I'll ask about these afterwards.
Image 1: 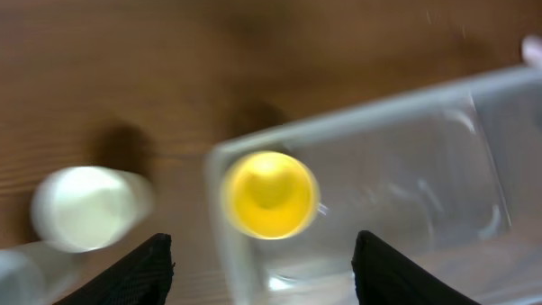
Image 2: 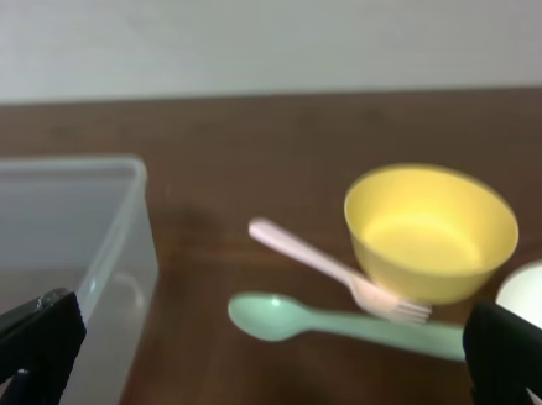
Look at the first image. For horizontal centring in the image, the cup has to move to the right.
